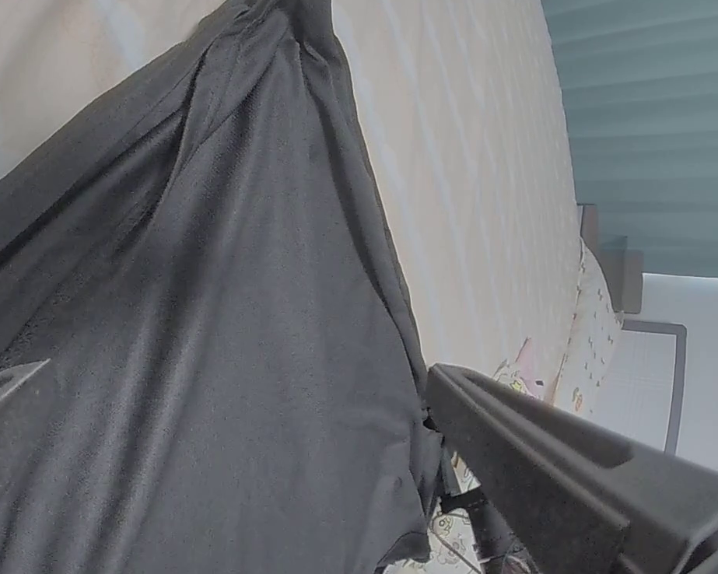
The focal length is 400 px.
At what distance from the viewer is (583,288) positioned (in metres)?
1.40

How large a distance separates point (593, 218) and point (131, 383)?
6.507 feet

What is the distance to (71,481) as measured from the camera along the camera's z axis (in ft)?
0.48

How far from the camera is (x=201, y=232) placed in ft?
0.58

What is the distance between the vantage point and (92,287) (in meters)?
0.14

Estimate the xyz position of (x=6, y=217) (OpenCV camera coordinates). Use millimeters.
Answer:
(-119, -18, 103)

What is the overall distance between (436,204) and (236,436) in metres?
0.27

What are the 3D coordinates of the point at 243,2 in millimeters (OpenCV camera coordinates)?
(-52, -142, 165)

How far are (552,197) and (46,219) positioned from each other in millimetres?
1031

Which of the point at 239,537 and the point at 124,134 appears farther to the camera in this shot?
the point at 239,537

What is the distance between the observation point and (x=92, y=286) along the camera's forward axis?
141mm

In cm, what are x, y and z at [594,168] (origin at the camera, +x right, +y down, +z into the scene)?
(100.5, -42.9, 160.2)

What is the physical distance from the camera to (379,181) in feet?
1.00

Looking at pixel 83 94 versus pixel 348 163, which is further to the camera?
pixel 348 163

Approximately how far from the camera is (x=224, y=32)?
0.526 ft

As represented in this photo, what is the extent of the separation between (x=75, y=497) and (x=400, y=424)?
28.3cm

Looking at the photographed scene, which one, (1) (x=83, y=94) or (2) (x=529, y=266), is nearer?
(1) (x=83, y=94)

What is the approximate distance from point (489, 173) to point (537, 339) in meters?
0.54

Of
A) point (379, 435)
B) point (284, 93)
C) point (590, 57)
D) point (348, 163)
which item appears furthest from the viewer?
point (590, 57)

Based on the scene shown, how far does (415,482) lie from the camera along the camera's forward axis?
44.9 cm

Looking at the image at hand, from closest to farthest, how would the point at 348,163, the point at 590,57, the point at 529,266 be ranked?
the point at 348,163, the point at 529,266, the point at 590,57

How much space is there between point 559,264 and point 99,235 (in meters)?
1.15

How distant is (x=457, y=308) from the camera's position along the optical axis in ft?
1.55
